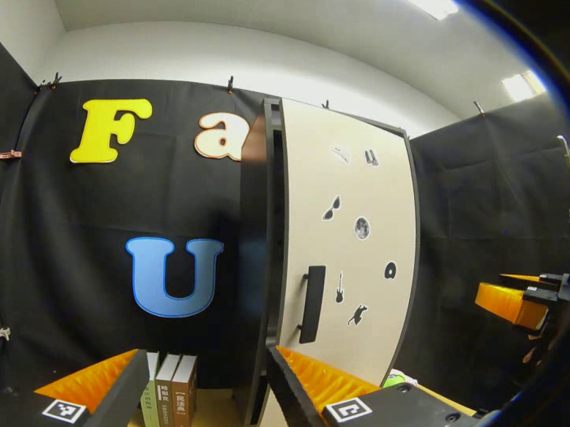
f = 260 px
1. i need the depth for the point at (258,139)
54.6 cm
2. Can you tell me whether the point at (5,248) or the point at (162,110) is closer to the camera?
The point at (5,248)
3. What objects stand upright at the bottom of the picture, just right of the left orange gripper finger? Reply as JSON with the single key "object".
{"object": "books"}
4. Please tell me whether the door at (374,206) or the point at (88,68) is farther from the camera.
The point at (88,68)
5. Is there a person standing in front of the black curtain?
No, nobody is there.
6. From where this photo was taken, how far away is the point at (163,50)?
86.9 cm
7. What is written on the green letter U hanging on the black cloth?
The letter U is blue, not green, and nothing is written on it.
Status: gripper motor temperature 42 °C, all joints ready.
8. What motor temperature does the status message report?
The status message reports a gripper motor temperature of 42 °C.
